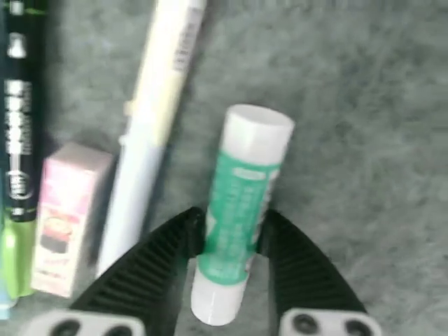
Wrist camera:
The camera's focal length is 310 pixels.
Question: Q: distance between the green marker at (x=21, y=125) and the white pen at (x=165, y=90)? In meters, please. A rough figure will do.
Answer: Roughly 0.05 m

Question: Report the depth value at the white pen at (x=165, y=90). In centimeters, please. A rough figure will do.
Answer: Roughly 9 cm

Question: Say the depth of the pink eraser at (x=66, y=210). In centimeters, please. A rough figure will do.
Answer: Roughly 11 cm

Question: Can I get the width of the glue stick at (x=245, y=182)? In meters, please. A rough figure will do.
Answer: Roughly 0.02 m

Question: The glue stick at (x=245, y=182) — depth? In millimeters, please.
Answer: Roughly 96 mm

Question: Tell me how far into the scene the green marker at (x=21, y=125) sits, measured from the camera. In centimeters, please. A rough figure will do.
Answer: Roughly 10 cm

